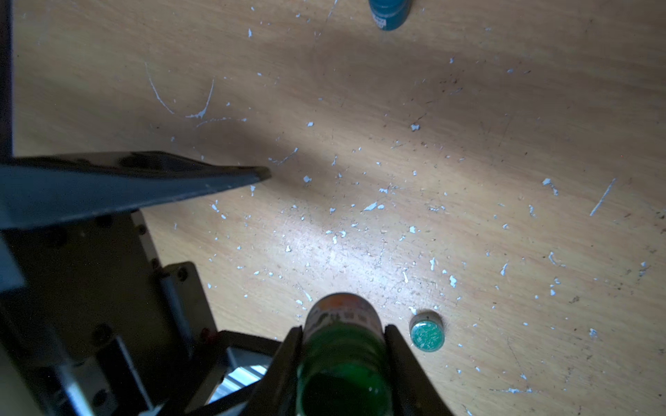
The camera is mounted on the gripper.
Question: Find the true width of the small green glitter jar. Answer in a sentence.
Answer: The span of the small green glitter jar from edge to edge is 3.3 cm.

